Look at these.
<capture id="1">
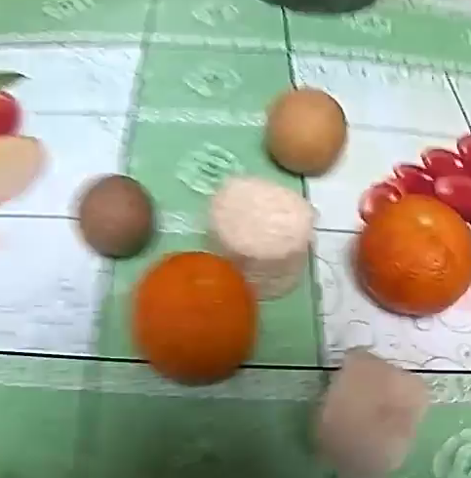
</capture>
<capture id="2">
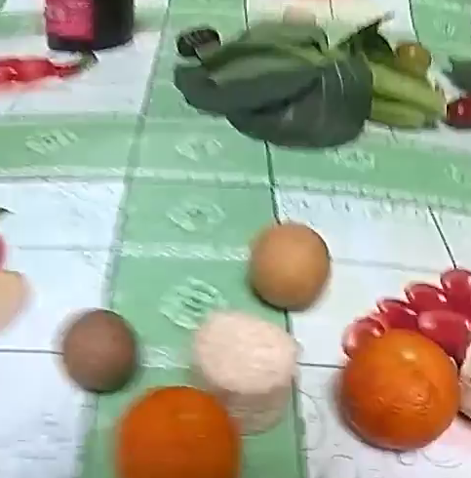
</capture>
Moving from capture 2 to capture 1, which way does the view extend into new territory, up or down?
Down

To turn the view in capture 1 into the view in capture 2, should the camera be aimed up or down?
Up

